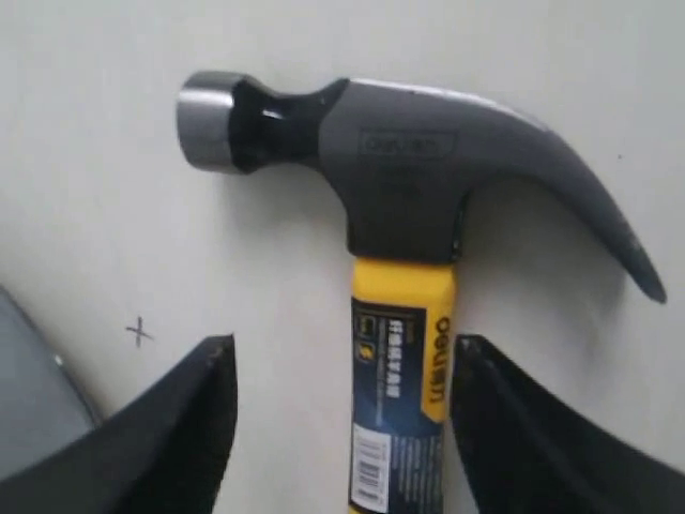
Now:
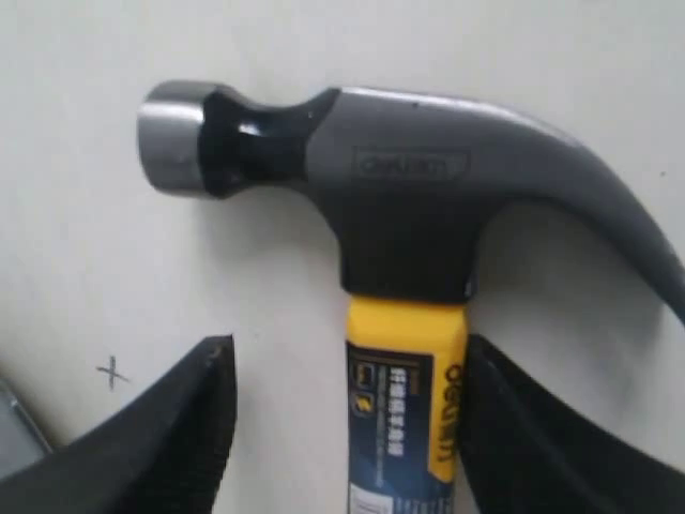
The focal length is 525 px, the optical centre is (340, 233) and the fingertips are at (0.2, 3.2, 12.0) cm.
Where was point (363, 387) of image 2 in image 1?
[365, 337]
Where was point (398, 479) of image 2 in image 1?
[396, 418]
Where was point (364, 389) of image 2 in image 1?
[366, 339]
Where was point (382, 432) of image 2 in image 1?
[382, 376]
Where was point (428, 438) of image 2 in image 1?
[421, 381]
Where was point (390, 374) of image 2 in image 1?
[389, 325]
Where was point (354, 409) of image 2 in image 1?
[358, 356]
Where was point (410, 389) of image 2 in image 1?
[406, 338]
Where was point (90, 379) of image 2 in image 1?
[119, 338]
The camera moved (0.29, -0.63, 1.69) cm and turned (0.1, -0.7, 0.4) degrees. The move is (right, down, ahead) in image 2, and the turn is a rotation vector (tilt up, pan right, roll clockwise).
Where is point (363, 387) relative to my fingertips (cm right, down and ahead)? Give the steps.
Match in image 1: (365, 337)
Lens distortion: small
Without the rotation = (365, 337) rotated by (-0.1, 0.7, -0.4) degrees = (372, 338)
Disparity in y = 338 - 387 = -49 px
Pixels from centre = 338 - 233 = 105 px
Depth = (focal length * move down - pixels from centre * move ahead) / disparity = (525 * (-0.63) - 105 * 1.69) / (-49) = (-330.75 - 177.45) / (-49) = -508.2 / (-49) = 10.4 cm
Right of the camera = (x - centre x) * depth / focal length = (363 - 340) * 10.4 / 525 = 0.5 cm
Down from the camera = (y - centre y) * depth / focal length = (387 - 233) * 10.4 / 525 = 3.1 cm
From the fingertips = (right, down, depth) - fingertips = (0.5, 3.1, 10.4) - (0.2, 3.2, 12.0) = (0.3, -0.1, -1.6) cm
Would the fingertips close on that exact spot? yes
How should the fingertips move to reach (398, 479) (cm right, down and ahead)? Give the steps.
Match in image 1: (396, 418)
Lens distortion: small
Without the rotation = (396, 418) rotated by (-0.1, 0.7, -0.4) degrees = (404, 419)
Disparity in y = 419 - 479 = -60 px
Pixels from centre = 419 - 233 = 186 px
Depth = (focal length * move down - pixels from centre * move ahead) / disparity = (525 * (-0.63) - 186 * 1.69) / (-60) = (-330.75 - 314.34) / (-60) = -645.09 / (-60) = 10.8 cm
Right of the camera = (x - centre x) * depth / focal length = (398 - 340) * 10.8 / 525 = 1.2 cm
Down from the camera = (y - centre y) * depth / focal length = (479 - 233) * 10.8 / 525 = 5.1 cm
From the fingertips = (right, down, depth) - fingertips = (1.2, 5.1, 10.8) - (0.2, 3.2, 12.0) = (1.0, 1.9, -1.2) cm
Would the fingertips close on that exact spot? maybe
